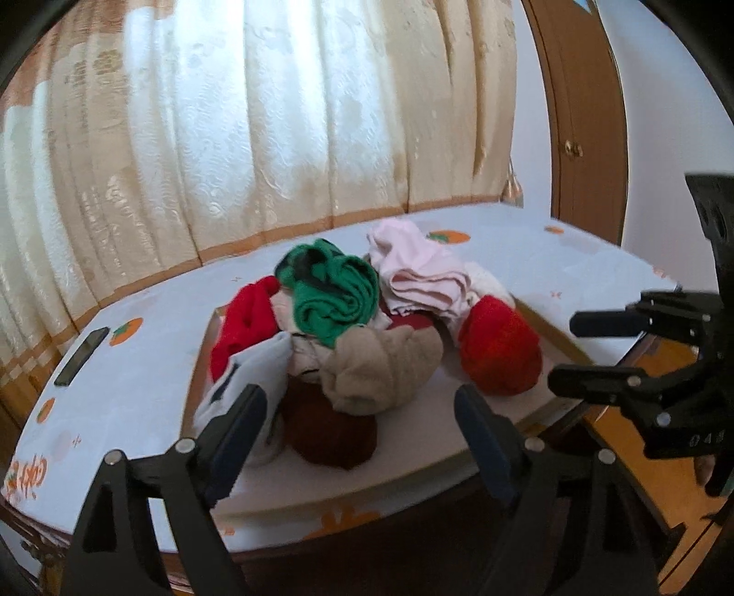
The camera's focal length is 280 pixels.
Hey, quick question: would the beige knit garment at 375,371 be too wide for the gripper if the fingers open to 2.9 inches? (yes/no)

No

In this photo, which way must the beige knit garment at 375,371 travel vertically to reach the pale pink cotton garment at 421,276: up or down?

Up

